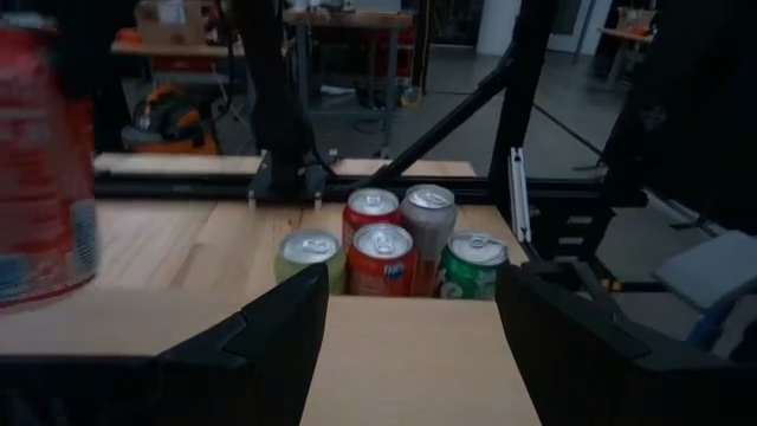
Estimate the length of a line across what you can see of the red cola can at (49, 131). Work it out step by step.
Physical size: about 12.2 cm
Endpoints: (49, 25), (49, 296)
Apparent size = 296 - 25 = 271 px
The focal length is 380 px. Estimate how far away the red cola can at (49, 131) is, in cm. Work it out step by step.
Depth = focal length * physical size / apparent size = 380 * 12.2 / 271 = 17.1 cm
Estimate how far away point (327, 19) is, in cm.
219.6
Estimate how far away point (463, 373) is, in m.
0.205
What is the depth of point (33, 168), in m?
0.161
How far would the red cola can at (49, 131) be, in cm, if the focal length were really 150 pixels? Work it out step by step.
Depth = focal length * physical size / apparent size = 150 * 12.2 / 271 = 6.8 cm
